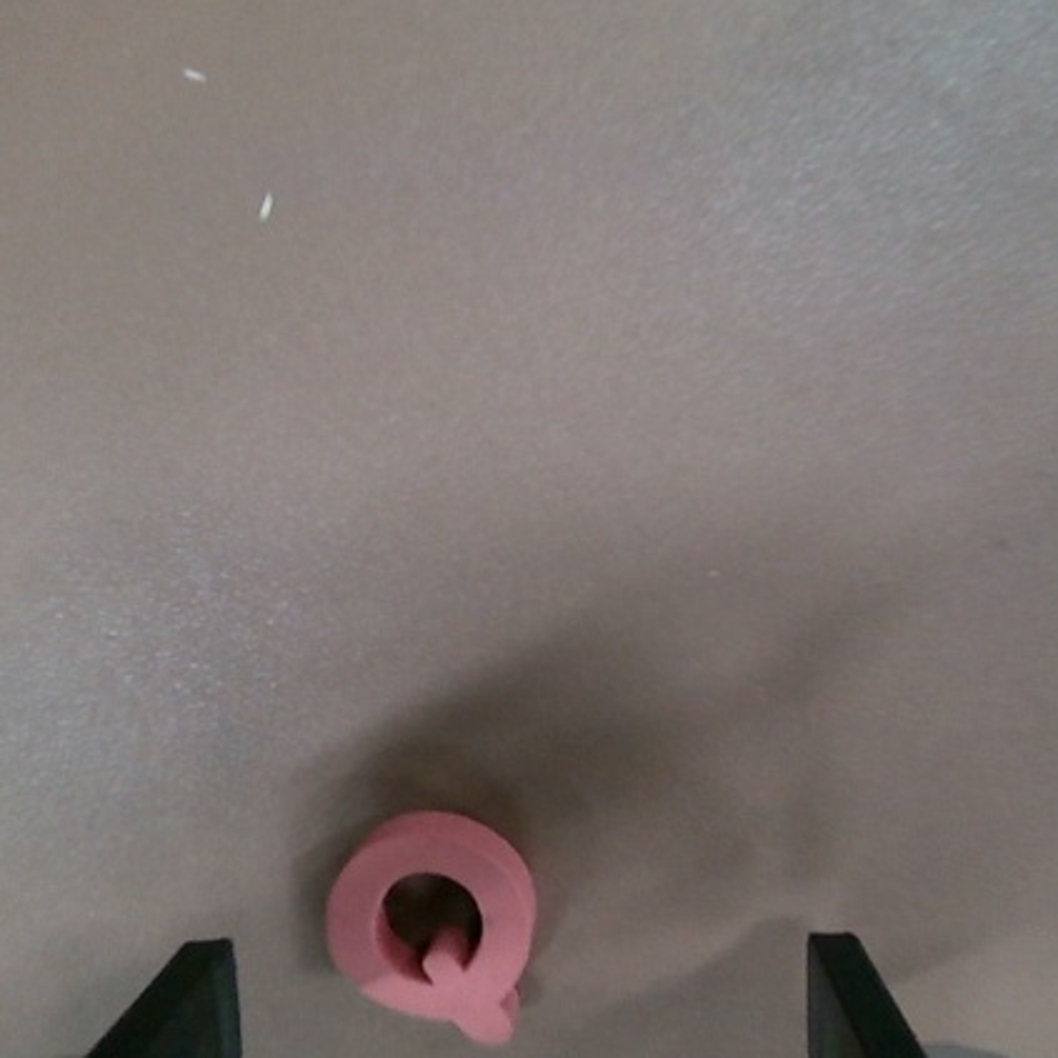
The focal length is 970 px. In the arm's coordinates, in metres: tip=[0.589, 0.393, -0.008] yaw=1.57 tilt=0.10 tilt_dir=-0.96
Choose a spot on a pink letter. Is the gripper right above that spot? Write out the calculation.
Pink letter: pixel (433, 929)
Spot straight below the gripper: (522, 954)
Offset right in the picture ≈ -0.015 m
Offset up in the picture ≈ 0.006 m
Picture right, in the arm's axes = (cos(yaw), sin(yaw)) = (cos(1.57), sin(1.57)) = (0.001, 1.000)
Picture up, in the arm's axes = (-sin(yaw), cos(yaw)) = (-1.000, 0.001)
Move = offset right * picture right + offset up * picture up = -0.015 * (0.001, 1.000) + 0.006 * (-1.000, 0.001) = (-0.006, -0.015) m
Target = tip + move = (0.589, 0.393) + (-0.006, -0.015) = (0.583, 0.378) m
Distance to move = sqrt((-0.006)^2 + (-0.015)^2) = 0.016 m
Lined up (within 0.02 m)? 0.016 < 0.02, so yes
